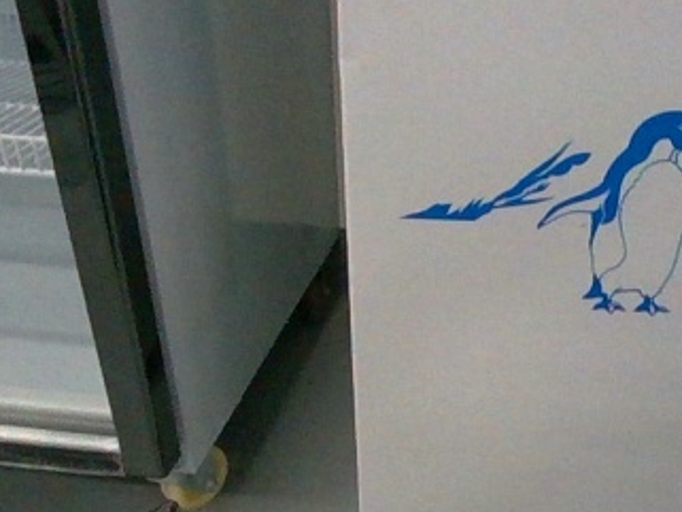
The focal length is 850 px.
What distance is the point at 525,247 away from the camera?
477 mm

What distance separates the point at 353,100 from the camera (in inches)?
18.28

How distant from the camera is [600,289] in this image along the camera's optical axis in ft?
1.564

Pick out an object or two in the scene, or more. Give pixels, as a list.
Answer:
- tall grey cabinet (94,158)

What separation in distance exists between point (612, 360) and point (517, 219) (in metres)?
0.106

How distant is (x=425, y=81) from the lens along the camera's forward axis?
17.78 inches

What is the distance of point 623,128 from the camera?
438 millimetres

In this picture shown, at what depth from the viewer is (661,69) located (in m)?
0.420

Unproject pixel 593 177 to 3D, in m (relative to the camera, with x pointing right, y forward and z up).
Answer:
(0.136, 0.452, 0.043)

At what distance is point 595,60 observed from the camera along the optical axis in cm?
42.7

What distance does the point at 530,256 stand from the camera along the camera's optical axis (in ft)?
1.572

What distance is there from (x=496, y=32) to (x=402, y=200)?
104 millimetres

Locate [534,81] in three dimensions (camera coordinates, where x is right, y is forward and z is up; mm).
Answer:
(100, 439, 89)

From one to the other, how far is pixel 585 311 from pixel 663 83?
13.5 cm
